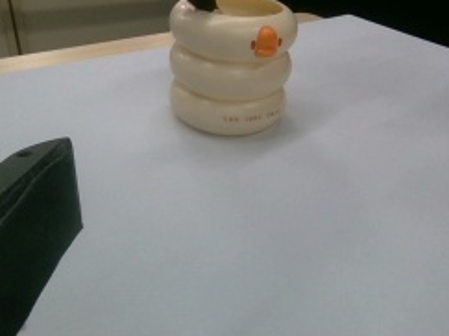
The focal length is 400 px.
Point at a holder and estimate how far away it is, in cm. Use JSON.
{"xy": [231, 63], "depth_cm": 29.8}
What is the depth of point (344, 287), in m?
0.213
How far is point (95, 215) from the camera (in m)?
0.244
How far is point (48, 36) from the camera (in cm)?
151.1
